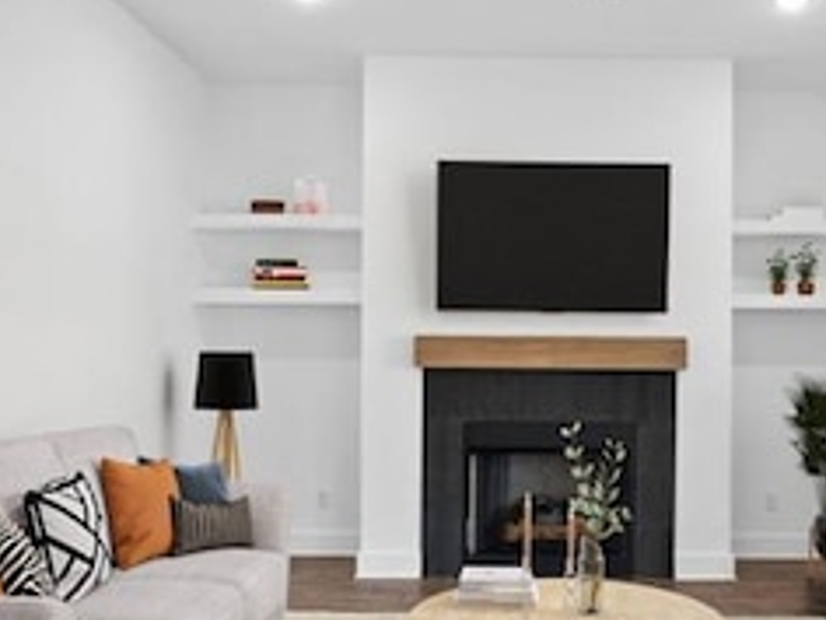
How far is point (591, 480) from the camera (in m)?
3.594
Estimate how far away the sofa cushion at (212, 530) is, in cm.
441.0
